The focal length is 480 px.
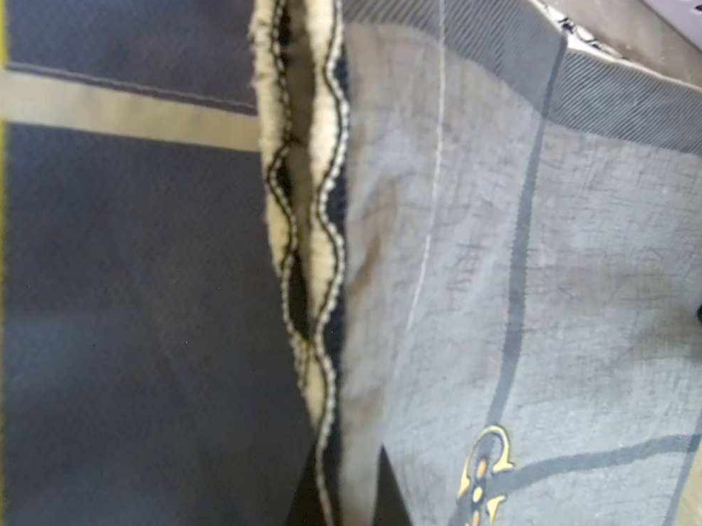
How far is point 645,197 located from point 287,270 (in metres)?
0.15

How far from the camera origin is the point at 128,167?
9.3 centimetres

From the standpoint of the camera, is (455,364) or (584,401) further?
(584,401)

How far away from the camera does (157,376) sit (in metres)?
0.11

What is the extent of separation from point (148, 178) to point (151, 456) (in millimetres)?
58

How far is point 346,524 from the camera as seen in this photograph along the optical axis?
0.246 feet

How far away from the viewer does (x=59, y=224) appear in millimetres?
87

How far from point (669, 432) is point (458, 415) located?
0.404 ft

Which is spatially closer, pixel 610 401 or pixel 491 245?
pixel 491 245

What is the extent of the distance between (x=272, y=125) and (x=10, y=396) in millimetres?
70

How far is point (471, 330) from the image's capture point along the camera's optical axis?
132 mm

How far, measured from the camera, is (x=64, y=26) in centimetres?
8.0

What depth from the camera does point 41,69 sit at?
0.08 metres

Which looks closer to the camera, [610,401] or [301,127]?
[301,127]

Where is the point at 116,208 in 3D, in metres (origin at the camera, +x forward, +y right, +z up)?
(0.093, -0.047, 0.011)

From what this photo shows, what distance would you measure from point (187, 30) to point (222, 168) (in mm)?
29

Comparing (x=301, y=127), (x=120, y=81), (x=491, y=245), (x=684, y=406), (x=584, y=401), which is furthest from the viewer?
(x=684, y=406)

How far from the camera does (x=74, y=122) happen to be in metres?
0.08

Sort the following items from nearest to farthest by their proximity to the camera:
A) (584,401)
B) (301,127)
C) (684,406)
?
(301,127) < (584,401) < (684,406)

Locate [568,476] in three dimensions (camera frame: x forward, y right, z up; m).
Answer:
(0.178, 0.075, -0.068)

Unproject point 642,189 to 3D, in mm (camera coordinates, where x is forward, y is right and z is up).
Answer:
(164, 99, 24)

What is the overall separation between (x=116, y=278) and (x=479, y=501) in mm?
122

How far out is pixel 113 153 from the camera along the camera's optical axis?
9.0cm
